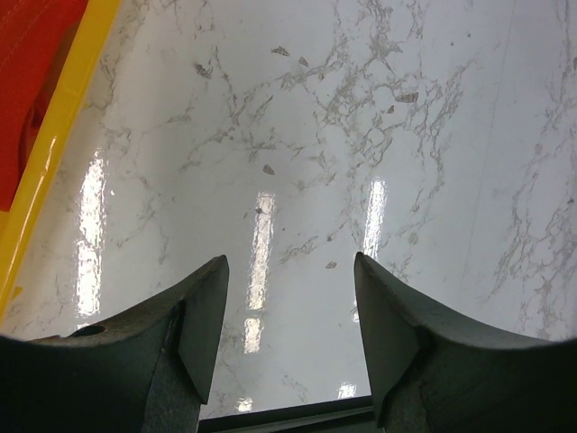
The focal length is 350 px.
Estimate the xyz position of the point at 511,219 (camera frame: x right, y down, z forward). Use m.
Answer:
(0.250, 0.002, 0.401)

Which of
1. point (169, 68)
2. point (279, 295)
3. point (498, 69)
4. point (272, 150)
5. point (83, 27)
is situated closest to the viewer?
point (83, 27)

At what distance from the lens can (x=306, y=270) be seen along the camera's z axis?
311mm

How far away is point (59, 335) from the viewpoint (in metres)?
0.246

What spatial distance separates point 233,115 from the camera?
0.266 meters

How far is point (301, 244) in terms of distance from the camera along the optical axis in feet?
1.003

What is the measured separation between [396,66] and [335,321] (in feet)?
0.784

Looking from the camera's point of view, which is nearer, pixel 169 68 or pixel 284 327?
pixel 169 68

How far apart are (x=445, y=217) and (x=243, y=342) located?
0.770 ft

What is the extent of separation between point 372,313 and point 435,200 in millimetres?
272

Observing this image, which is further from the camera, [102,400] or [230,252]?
[230,252]

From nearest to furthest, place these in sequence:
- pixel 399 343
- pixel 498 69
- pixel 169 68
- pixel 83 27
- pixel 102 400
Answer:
pixel 102 400 < pixel 399 343 < pixel 83 27 < pixel 169 68 < pixel 498 69

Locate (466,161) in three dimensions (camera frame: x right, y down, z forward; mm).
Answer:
(178, -58, 361)

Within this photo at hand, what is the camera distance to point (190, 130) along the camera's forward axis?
0.257 meters

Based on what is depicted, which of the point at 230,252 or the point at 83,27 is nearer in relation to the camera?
the point at 83,27

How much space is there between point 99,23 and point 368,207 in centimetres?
24.0

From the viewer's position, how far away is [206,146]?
263 millimetres

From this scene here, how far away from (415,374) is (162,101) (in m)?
0.238

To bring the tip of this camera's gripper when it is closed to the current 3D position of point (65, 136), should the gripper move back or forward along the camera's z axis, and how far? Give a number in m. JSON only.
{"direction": "forward", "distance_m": 0.029}

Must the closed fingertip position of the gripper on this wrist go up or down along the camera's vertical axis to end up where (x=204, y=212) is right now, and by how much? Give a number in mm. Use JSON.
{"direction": "up", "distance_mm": 23}

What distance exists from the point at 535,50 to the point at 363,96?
221 mm

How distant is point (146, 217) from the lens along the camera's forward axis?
0.837 ft

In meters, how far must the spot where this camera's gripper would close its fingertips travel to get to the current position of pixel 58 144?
0.133

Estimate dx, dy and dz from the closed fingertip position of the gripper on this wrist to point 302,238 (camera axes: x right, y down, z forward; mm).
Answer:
(9, -1, 156)

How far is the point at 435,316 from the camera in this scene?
0.270 feet

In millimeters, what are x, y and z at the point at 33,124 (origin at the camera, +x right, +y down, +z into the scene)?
(-137, -50, 184)

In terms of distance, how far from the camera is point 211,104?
259 millimetres
